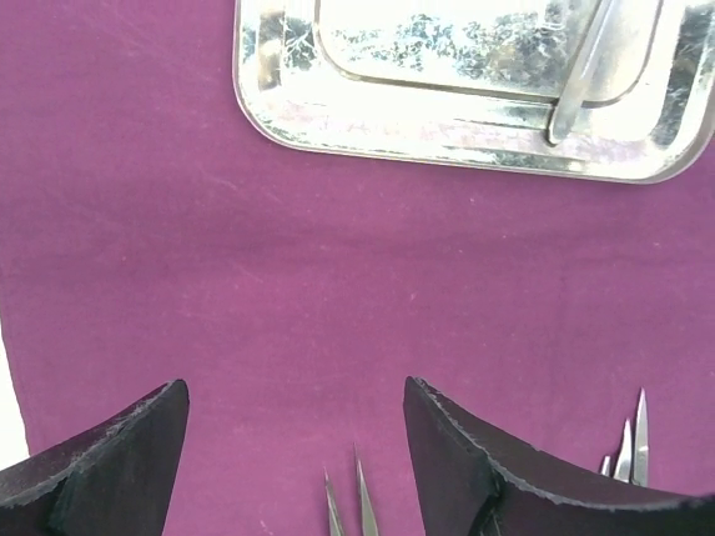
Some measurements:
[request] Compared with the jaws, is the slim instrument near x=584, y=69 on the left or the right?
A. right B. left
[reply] A
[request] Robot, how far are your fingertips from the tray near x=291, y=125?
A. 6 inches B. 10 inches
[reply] A
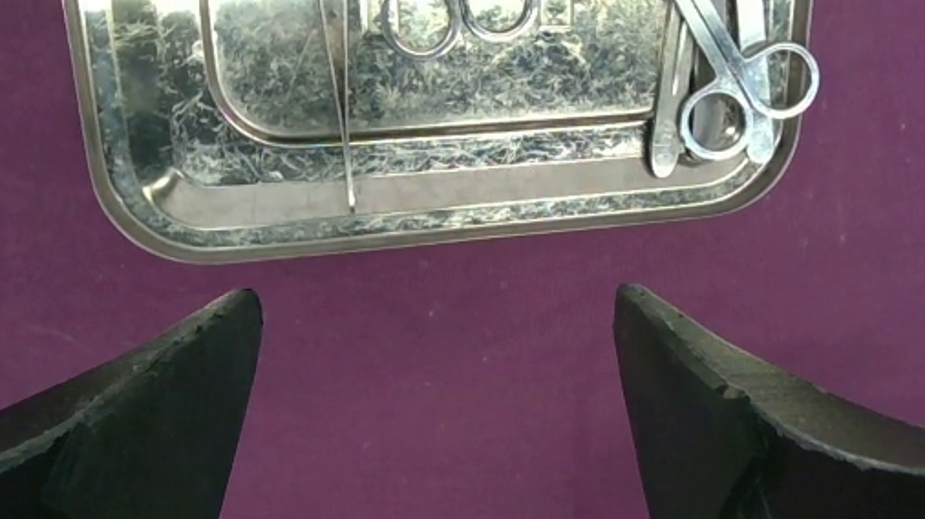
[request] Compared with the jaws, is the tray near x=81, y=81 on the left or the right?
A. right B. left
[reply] B
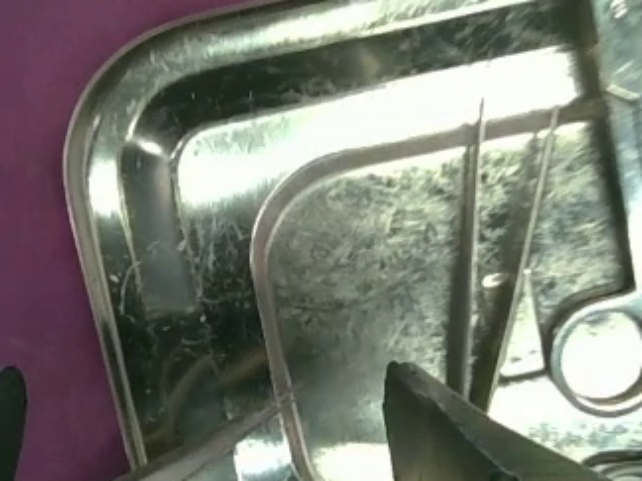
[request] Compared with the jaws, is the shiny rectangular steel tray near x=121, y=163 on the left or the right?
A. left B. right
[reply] A
